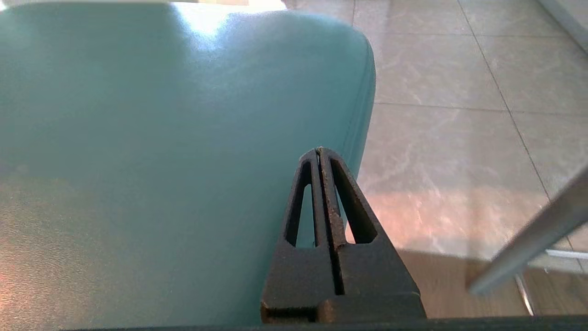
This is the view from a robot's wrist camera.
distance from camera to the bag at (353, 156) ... No bag visible
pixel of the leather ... (161, 138)
